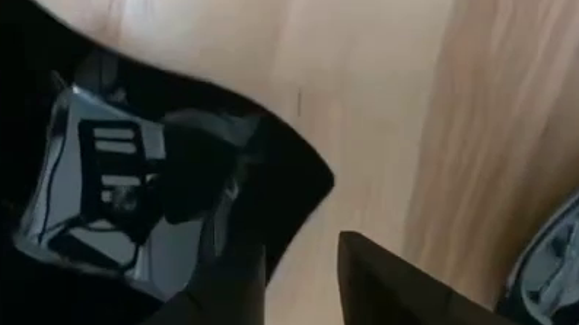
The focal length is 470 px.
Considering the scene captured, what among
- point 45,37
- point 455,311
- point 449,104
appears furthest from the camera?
point 449,104

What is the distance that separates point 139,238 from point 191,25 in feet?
0.21

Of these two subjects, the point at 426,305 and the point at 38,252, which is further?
the point at 38,252

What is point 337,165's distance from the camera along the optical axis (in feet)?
0.49

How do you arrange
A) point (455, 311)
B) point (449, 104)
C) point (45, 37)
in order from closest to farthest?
point (455, 311)
point (45, 37)
point (449, 104)

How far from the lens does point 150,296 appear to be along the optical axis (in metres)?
0.14

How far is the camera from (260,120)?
0.14m

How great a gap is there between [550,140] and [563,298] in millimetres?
49

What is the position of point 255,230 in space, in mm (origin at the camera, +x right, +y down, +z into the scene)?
(-11, 21, 145)

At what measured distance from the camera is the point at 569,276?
0.14 metres

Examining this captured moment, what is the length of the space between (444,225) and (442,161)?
0.072 feet

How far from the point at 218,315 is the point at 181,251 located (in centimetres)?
7.7

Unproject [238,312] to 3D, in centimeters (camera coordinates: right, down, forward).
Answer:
(-0.7, 2.2, 6.7)

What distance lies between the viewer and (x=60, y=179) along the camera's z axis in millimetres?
132

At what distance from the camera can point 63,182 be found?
13.2 centimetres

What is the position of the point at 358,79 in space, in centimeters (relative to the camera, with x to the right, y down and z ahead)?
(2.0, -2.5, 14.4)

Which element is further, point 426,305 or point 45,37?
point 45,37

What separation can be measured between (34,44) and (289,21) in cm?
7.2

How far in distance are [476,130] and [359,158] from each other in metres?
0.04

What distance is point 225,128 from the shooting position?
0.452 ft

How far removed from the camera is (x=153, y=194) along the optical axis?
13.6 cm

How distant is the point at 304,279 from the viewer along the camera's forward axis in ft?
0.51

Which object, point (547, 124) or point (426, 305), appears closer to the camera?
point (426, 305)
